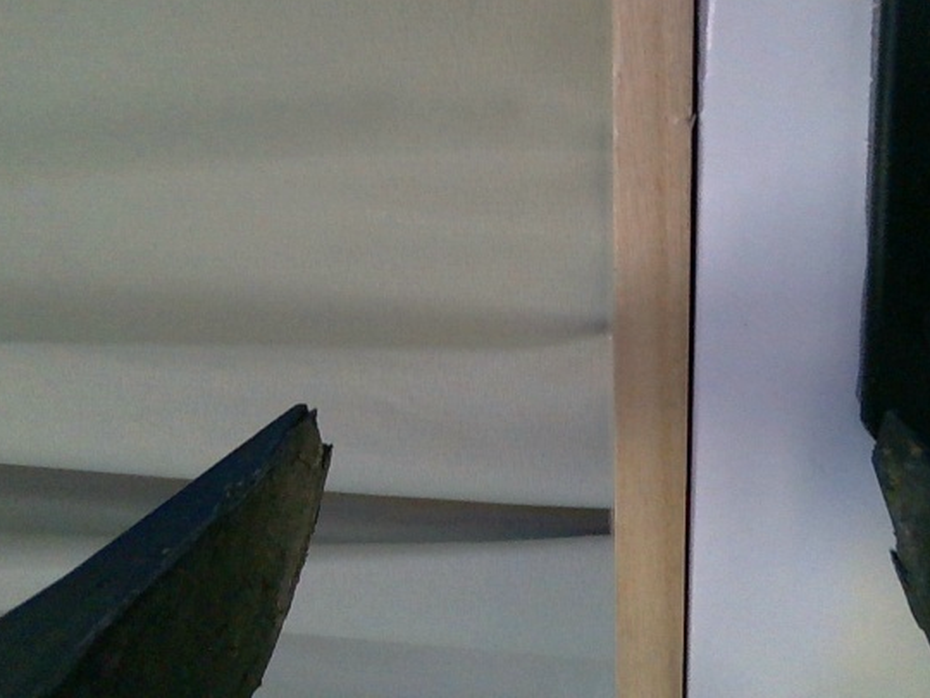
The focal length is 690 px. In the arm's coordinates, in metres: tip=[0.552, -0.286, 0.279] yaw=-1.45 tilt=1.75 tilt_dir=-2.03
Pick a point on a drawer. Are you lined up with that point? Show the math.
Drawer: pixel (781, 319)
Going straight down, the gripper lands at: (674, 422)
Gap right in the image ≈ 0.001 m
Gap up in the image ≈ -0.015 m, after correcting for the viewing angle (in raw pixels, the point is above the landing spot)
Image right, in the arm's axes = (cos(yaw), sin(yaw)) = (cos(-1.45), sin(-1.45)) = (0.121, -0.993)
Image up, in the arm's axes = (-sin(yaw), cos(yaw)) = (0.993, 0.121)
Move = gap right * image right + gap up * image up = 0.001 * (0.121, -0.993) + (-0.015) * (0.993, 0.121) = (-0.015, -0.003) m
New position = tip + move = (0.552, -0.286) + (-0.015, -0.003) = (0.537, -0.289) m
Distance to move = sqrt((-0.015)^2 + (-0.003)^2) = 0.015 m
Lined up (within 0.02 m)? 0.015 < 0.02, so yes
